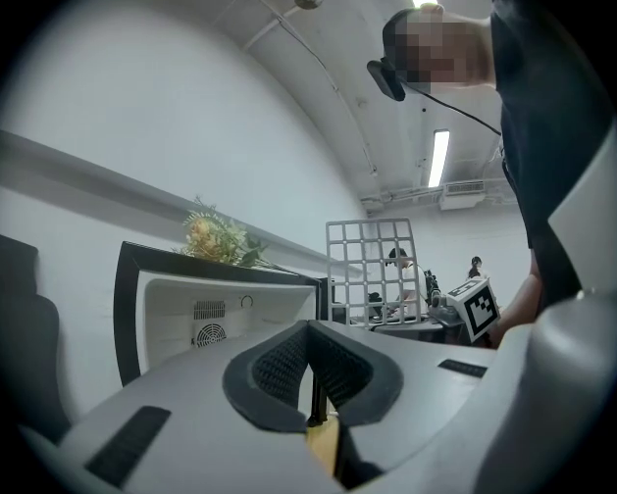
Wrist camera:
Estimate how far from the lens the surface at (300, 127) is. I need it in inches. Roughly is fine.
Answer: 50 inches
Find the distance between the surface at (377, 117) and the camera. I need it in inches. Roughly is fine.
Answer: 56 inches
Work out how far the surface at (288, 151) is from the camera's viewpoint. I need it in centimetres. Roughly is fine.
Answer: 109 centimetres
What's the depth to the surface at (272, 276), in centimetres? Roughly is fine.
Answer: 26 centimetres
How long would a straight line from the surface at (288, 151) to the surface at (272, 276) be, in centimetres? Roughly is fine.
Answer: 118 centimetres
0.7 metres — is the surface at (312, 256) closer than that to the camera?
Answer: no
